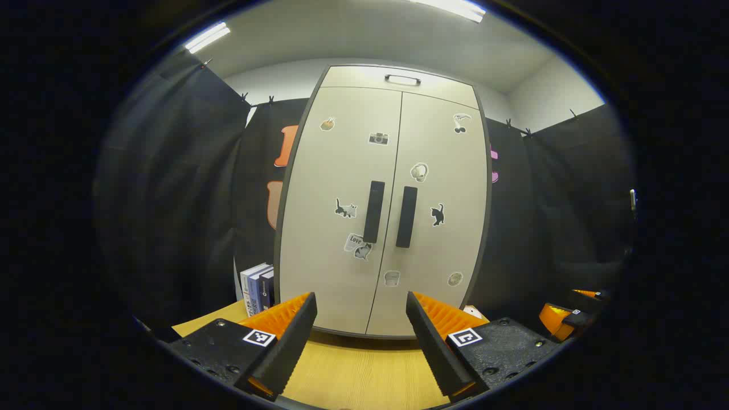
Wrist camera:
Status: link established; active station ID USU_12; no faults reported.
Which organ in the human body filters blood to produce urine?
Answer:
The kidney
camera to the surface at 313,118 longer than camera to the surface at 494,279?
Answer:
Nope.
What distance is the black cat at 437,214 from the camera at, in mm? Answer in a sentence.
Answer:
I'd say 406 mm.
Which is more close to camera, the surface at 393,256 or the surface at 231,152? Answer in a sentence.
Answer:
The surface at 393,256 is nearer the lens.
Give me the depth of the shoe cabinet at 383,205. Report lengths in mm. Answer in a sentence.
Answer:
The camera is 414 mm from the shoe cabinet at 383,205.
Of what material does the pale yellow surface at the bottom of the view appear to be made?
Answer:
The surface appears to be made of wood or a wood-like laminate.
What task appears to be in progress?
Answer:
Possibly opening a cabinet
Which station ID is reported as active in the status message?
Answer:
The active station ID is USU_12.
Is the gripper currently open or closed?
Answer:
It is open.
